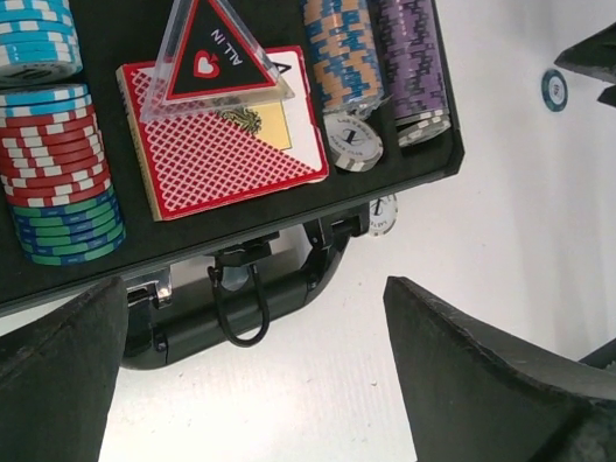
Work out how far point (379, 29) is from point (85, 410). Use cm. 25.2 cm
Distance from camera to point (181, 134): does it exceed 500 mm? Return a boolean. False
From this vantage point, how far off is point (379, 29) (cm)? 28.7 cm
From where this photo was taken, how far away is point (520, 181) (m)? 0.459 m
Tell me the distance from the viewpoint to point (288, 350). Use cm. 31.0 cm
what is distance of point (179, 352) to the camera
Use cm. 24.7 cm
